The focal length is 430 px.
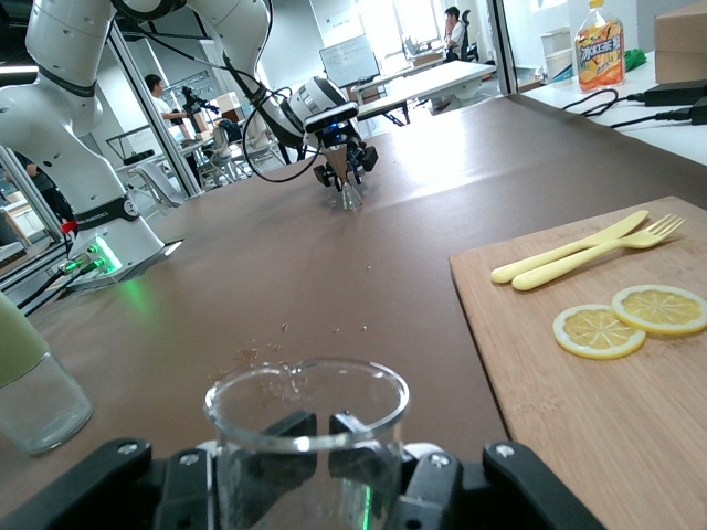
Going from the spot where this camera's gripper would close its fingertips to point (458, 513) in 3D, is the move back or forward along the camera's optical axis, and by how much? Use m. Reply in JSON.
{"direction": "back", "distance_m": 0.067}

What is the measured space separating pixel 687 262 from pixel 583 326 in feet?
0.375

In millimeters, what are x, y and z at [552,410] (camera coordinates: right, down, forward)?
(119, 87, 257)

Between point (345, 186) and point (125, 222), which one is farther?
point (125, 222)

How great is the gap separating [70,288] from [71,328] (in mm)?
267

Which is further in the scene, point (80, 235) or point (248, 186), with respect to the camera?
point (248, 186)

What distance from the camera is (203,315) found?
23.61 inches

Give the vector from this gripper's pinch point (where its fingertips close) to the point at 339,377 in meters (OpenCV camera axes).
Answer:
(0.004, -0.016, 0.007)

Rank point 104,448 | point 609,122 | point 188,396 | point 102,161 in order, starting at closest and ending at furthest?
point 104,448
point 188,396
point 609,122
point 102,161

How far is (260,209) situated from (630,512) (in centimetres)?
98.1

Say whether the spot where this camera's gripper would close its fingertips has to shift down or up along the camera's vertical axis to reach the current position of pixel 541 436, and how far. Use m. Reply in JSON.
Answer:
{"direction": "down", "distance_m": 0.038}

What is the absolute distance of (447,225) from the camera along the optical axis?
1.969ft

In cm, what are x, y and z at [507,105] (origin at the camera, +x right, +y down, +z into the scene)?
(42.6, -45.6, 120.0)

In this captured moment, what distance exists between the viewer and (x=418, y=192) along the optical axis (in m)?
0.770

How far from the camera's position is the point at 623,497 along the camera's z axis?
7.95 inches

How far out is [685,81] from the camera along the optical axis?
0.811 meters

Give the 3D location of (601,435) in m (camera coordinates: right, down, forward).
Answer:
(0.135, 0.093, 0.233)

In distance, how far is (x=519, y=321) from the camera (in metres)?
0.339

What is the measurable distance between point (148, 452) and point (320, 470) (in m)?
0.043

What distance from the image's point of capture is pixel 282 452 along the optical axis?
0.106 metres

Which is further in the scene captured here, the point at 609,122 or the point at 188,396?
the point at 609,122

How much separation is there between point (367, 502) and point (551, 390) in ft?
0.720

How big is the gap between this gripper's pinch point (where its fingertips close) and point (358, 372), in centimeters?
2.2

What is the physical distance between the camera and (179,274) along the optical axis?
80.4cm

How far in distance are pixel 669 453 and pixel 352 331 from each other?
11.00 inches

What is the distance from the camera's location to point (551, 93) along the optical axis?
1157mm

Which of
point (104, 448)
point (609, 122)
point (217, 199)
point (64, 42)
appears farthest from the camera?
point (217, 199)
